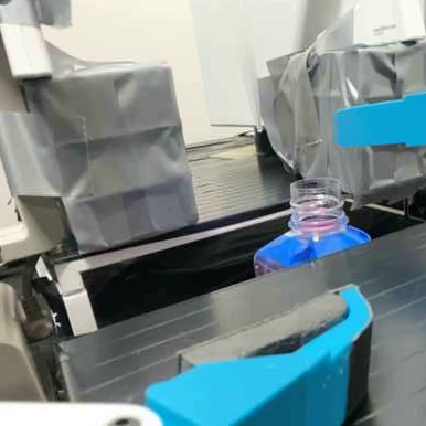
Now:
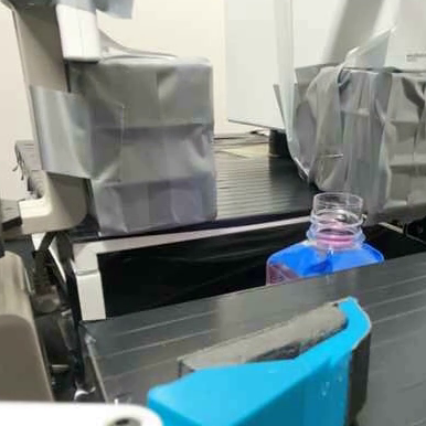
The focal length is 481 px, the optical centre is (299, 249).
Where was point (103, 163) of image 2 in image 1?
[72, 180]
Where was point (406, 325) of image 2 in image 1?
[391, 301]
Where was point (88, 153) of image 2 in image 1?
[56, 171]
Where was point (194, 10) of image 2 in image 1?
[168, 22]
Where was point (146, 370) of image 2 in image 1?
[119, 380]
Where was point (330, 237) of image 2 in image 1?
[313, 224]
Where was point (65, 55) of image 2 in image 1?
[15, 74]
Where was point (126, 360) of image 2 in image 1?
[99, 373]
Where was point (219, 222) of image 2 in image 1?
[202, 225]
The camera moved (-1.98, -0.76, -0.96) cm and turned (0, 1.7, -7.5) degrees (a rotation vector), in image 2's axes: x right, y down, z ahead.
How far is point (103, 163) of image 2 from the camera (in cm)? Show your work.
In image 1: (72, 180)
Lens distortion: small
With the camera's turn undone = (72, 180) rotated by (0, -1.7, 7.5) degrees = (66, 149)
Shift in x = 66 - 103 = -37 px
Pixels from centre = 66 - 299 = -233 px
Depth = (focal length * move right - pixels from centre * move ahead) / shift = (481 * (-1.98) - (-233) * (-0.96)) / (-37) = (-952.38 - 223.68) / (-37) = -1176.06 / (-37) = 31.8 cm
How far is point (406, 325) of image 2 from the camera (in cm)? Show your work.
In image 1: (391, 301)
Lens distortion: small
With the camera's turn undone = (391, 301) rotated by (0, -1.7, 7.5) degrees = (369, 311)
Shift in x = 369 - 406 = -37 px
Pixels from centre = 369 - 299 = 70 px
Depth = (focal length * move right - pixels from centre * move ahead) / shift = (481 * (-1.98) - 70 * (-0.96)) / (-37) = (-952.38 - (-67.2)) / (-37) = -885.18 / (-37) = 23.9 cm
